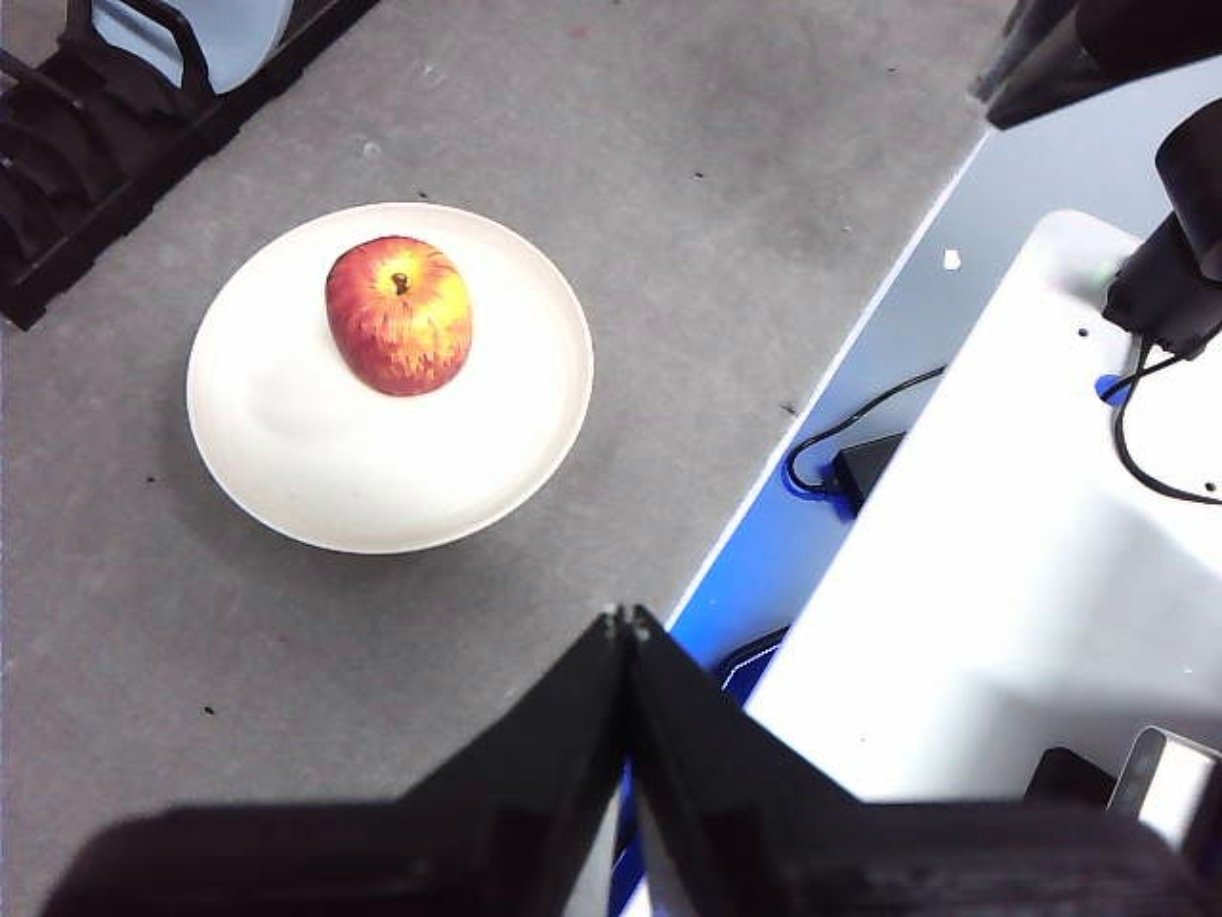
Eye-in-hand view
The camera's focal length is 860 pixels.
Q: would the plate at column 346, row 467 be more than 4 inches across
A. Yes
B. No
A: A.
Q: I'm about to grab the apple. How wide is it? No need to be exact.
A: 3 inches
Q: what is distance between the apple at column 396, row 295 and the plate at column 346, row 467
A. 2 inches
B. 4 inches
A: B.
